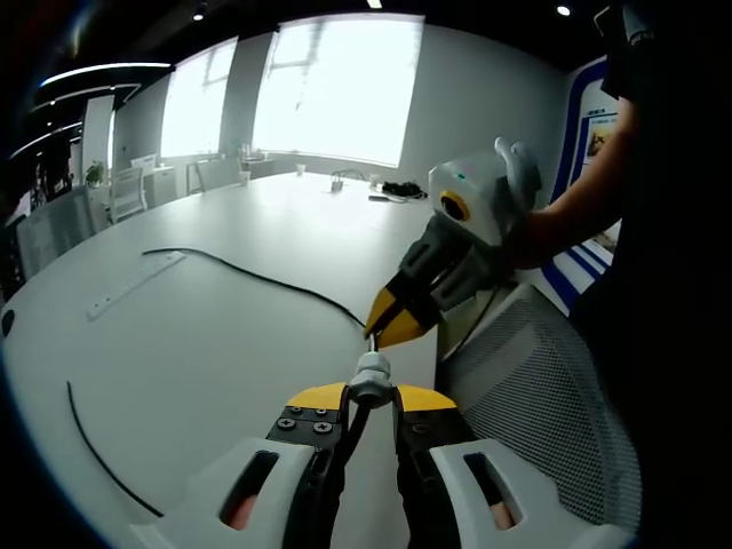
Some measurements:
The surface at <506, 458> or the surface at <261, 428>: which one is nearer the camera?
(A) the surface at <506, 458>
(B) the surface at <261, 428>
A
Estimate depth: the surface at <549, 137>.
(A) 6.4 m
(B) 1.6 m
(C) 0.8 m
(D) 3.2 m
B
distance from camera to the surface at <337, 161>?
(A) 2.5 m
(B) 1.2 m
A
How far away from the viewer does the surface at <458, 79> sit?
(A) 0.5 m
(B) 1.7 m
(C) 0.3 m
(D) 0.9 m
B
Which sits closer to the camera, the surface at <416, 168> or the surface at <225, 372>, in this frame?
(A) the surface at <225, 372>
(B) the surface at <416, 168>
A
